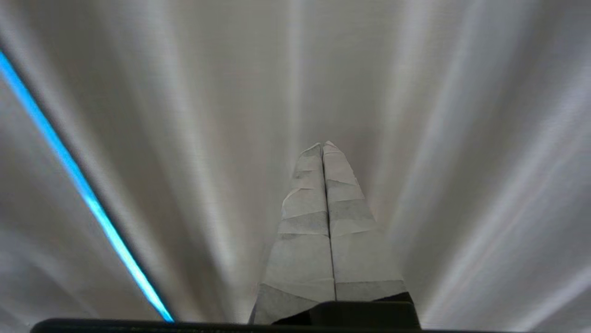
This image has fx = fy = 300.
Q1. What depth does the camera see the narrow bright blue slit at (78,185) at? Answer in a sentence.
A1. The scene depth at the narrow bright blue slit at (78,185) is 287 mm.

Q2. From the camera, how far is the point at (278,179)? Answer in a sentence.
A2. In this image, the depth of the point at (278,179) is roughly 308 mm.

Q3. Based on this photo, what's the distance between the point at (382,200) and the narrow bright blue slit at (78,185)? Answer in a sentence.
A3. The direct distance between the point at (382,200) and the narrow bright blue slit at (78,185) works out to 309 mm.

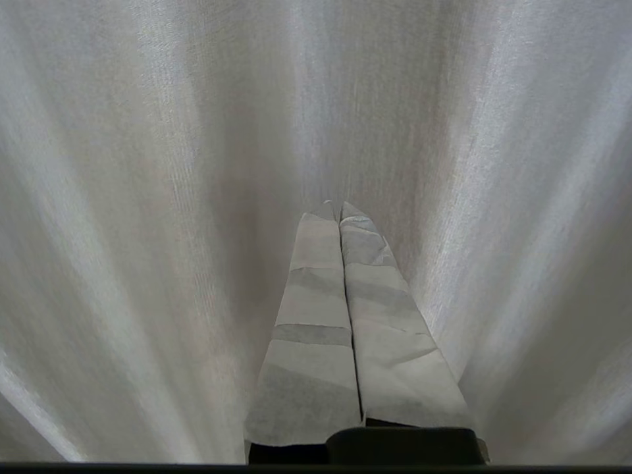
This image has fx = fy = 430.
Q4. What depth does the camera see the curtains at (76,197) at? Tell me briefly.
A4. The scene depth at the curtains at (76,197) is 241 mm.

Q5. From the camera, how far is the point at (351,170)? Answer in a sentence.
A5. In this image, the depth of the point at (351,170) is roughly 238 mm.

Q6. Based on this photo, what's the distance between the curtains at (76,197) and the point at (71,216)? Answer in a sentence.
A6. The direct distance between the curtains at (76,197) and the point at (71,216) works out to 14 mm.

